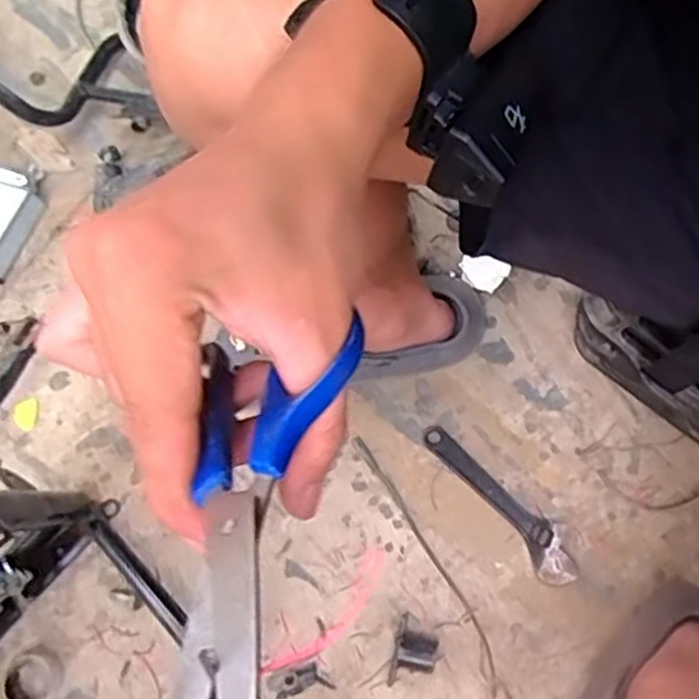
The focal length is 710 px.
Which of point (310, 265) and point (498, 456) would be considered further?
point (498, 456)

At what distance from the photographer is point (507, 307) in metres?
0.751

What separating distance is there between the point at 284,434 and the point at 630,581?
54.5 centimetres

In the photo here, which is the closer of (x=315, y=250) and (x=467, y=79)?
(x=315, y=250)

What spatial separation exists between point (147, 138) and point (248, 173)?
695mm

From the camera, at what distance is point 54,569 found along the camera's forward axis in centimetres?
75.3

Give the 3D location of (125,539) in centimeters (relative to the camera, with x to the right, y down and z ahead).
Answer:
(-20.7, 18.3, 75.0)

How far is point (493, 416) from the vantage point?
0.713 m

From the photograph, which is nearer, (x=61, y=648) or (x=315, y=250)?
(x=315, y=250)

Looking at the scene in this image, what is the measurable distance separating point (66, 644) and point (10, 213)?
44.7cm

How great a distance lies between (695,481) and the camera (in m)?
0.649

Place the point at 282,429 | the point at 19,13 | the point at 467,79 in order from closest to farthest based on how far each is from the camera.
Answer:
the point at 282,429 < the point at 467,79 < the point at 19,13

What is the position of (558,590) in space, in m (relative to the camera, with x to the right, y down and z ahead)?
(0.199, 0.225, 0.649)

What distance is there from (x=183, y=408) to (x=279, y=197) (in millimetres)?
67

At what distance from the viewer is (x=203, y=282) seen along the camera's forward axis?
0.678ft

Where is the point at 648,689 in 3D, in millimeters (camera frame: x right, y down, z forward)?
(234, 264, 529)

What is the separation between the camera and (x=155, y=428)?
0.209 metres

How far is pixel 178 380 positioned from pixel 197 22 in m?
0.202

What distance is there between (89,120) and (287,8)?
0.623 metres

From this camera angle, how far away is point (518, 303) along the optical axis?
2.460ft

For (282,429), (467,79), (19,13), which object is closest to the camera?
(282,429)

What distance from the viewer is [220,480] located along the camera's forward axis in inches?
8.30

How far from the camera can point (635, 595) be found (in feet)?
2.072
